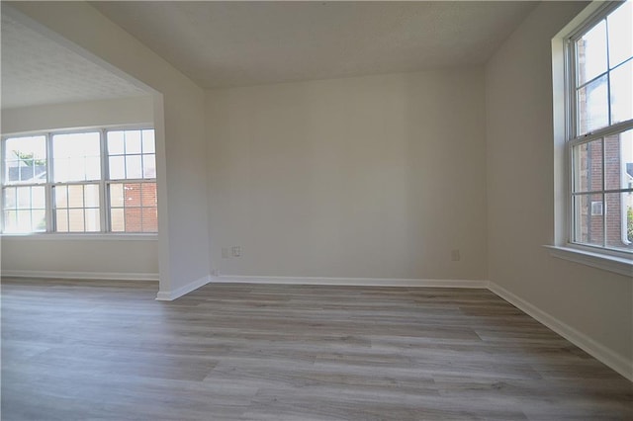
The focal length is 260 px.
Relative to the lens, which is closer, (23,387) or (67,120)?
(23,387)

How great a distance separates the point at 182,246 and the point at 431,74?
3.74m

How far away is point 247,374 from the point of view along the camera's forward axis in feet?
5.24

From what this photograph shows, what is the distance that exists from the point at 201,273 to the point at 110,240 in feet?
5.50

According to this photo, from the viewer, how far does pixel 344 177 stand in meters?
3.41

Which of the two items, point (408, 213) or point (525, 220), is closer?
point (525, 220)

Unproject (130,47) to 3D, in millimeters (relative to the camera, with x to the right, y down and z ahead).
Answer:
(-1790, -1562, 2480)

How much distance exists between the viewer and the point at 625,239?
1.62 m

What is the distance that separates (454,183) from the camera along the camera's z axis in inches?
126

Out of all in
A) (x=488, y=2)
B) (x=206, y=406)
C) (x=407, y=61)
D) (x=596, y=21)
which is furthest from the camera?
(x=407, y=61)

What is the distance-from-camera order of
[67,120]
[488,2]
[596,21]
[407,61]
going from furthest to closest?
[67,120] > [407,61] > [488,2] > [596,21]

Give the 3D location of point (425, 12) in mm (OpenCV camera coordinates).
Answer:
(932, -1691, 2203)

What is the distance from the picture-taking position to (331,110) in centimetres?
340

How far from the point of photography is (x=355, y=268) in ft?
11.2

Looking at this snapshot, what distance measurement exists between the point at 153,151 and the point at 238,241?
6.28 ft

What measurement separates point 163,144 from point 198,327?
2001 mm

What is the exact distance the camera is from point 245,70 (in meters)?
3.15

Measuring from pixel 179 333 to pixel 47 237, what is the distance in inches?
146

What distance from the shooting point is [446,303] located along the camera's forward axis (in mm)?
2686

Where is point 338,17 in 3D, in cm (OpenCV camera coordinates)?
(19, -169, 226)

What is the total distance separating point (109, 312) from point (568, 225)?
420 centimetres

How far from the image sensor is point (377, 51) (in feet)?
9.13

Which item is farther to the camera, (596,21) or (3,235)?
(3,235)
